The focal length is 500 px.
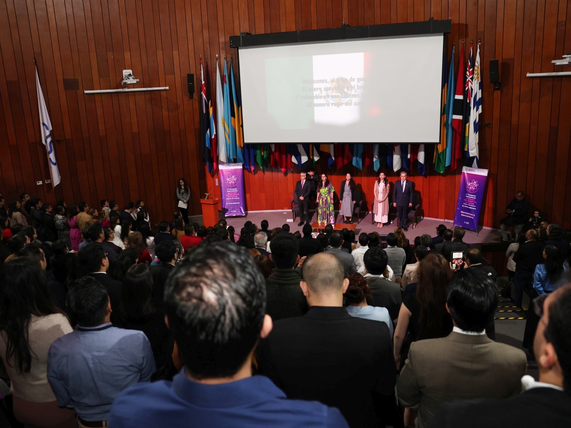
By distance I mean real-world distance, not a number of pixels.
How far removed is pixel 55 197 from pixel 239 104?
439 cm

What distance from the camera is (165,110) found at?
418 inches

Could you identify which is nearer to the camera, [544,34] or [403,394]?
[403,394]

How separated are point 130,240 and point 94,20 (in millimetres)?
6248

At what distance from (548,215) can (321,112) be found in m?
4.64

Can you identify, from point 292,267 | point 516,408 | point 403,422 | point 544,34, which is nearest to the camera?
point 516,408

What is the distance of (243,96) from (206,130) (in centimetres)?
109

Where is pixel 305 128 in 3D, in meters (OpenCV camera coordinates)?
(0.42, -1.77, 10.30)

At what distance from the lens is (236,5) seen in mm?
10284

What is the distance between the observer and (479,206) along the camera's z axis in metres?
9.25

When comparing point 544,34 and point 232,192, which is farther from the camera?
point 232,192

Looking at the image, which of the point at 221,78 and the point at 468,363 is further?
the point at 221,78

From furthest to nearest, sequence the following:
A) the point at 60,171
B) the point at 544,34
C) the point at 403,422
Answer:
the point at 60,171, the point at 544,34, the point at 403,422

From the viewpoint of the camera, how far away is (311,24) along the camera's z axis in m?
10.2

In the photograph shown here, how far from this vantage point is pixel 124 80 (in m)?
10.0

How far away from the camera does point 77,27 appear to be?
390 inches

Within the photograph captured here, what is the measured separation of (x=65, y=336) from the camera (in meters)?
2.35

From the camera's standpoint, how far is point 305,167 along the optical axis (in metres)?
11.1

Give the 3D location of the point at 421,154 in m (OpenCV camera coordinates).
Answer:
(2.71, -1.18, 9.92)

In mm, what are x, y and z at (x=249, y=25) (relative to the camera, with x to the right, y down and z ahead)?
(-753, -3946, 10358)

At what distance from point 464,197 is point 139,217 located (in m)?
6.12

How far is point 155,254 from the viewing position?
13.8 feet

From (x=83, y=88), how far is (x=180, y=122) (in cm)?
207
